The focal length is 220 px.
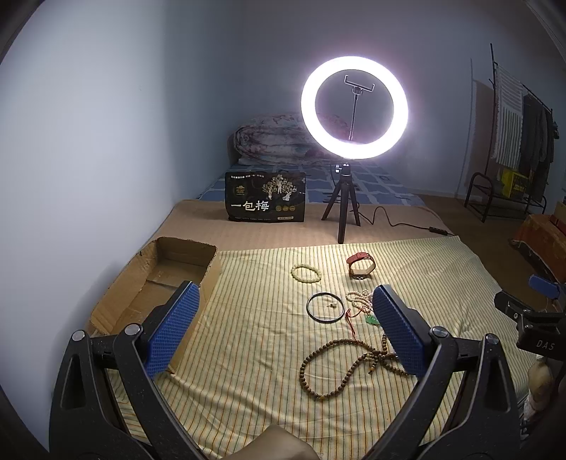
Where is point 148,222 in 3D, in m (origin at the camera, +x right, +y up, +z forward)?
(-0.400, 0.002, 0.558)

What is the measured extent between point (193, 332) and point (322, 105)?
547 millimetres

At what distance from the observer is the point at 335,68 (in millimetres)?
399

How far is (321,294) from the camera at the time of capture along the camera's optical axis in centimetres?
39.4

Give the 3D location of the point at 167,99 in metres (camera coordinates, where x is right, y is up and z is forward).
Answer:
(-0.388, 0.411, 0.567)

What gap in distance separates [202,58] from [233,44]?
1.814ft

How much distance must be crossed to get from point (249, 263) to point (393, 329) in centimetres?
41.6

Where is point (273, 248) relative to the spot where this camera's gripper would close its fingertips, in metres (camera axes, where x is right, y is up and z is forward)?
(-0.025, -0.027, 0.401)

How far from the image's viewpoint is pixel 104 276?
0.366 m

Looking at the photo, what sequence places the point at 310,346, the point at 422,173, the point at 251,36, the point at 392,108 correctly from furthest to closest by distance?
the point at 422,173, the point at 251,36, the point at 392,108, the point at 310,346

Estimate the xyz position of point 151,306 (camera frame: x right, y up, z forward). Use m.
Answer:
(-0.252, -0.159, 0.336)

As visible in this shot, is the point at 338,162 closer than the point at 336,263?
No

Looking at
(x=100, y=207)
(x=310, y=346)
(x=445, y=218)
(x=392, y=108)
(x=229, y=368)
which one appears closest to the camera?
(x=229, y=368)

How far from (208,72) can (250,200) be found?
0.738 m

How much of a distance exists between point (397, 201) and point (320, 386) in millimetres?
794

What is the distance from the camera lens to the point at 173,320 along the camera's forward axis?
0.260 ft

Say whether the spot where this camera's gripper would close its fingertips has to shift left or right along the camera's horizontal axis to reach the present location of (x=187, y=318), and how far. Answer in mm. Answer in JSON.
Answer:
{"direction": "left", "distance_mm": 47}

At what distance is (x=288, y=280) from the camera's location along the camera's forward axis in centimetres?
43.1

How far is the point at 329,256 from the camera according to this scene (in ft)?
1.634

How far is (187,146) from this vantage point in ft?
2.493

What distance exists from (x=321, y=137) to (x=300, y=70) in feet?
4.146

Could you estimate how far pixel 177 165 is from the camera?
702mm

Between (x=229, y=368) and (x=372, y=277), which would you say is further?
(x=372, y=277)

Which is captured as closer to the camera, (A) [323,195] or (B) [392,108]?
(B) [392,108]

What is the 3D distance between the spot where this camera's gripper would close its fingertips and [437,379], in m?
0.103

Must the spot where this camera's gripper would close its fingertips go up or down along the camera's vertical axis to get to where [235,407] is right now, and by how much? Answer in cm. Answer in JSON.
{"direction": "down", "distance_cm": 20.8}

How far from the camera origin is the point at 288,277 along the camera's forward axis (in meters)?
0.438
